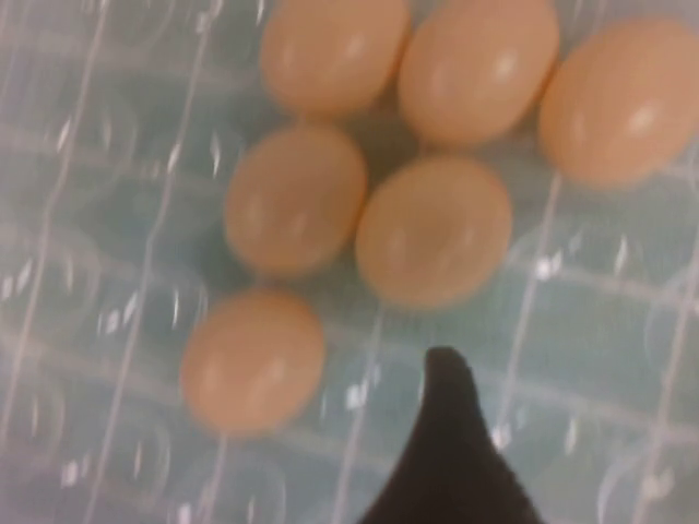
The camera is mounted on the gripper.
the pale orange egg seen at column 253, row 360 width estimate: 48 millimetres
